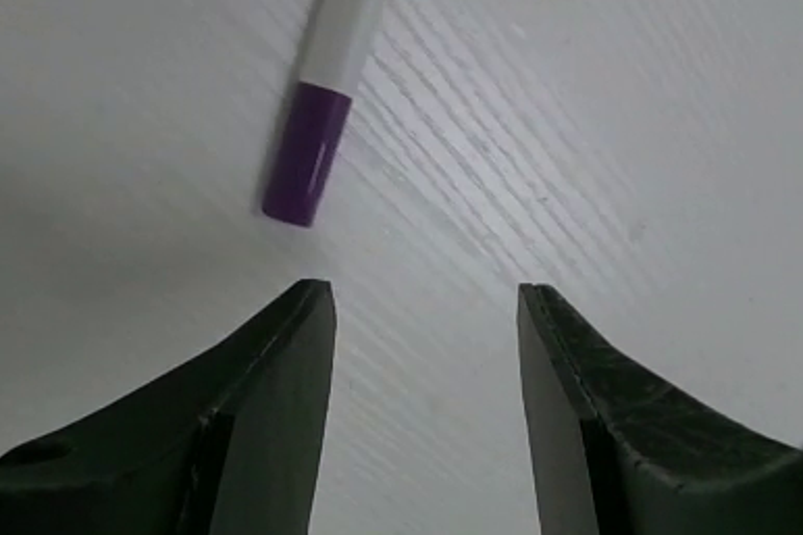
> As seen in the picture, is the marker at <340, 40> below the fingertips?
No.
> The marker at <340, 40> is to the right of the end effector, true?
No
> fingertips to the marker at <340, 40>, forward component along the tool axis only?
5.9 cm ahead.
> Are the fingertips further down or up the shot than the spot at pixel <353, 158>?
The fingertips are further down in the shot.
